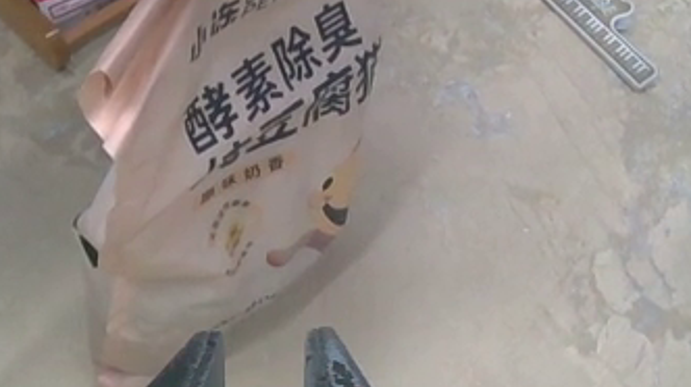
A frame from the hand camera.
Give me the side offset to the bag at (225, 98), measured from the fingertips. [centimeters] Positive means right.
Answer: -2.3
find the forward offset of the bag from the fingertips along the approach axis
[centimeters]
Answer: 16.9
